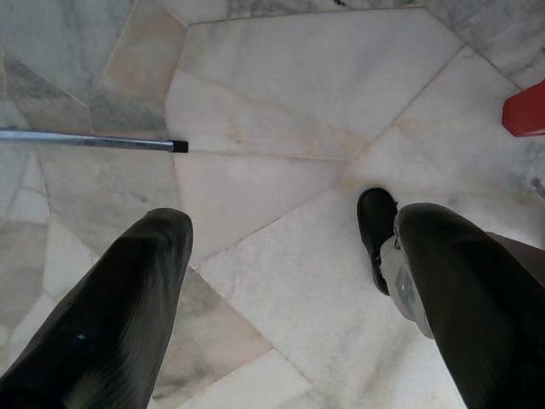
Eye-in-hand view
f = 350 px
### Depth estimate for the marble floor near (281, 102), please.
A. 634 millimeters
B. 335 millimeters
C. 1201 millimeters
A

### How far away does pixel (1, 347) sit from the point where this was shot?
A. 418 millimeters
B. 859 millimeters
B

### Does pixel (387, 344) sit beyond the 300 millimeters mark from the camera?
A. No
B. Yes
B

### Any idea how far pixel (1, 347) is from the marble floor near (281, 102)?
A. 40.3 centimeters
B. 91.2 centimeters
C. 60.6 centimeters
B

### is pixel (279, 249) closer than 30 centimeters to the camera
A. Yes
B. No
B

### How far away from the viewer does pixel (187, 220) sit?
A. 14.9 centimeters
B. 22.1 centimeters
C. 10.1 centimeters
C

